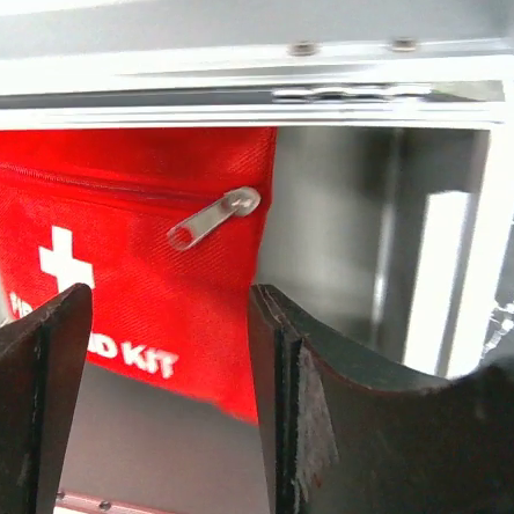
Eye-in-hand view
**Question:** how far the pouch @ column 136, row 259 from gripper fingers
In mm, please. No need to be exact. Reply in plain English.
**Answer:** From the fingertips, the distance to the pouch @ column 136, row 259 comes to 42 millimetres.

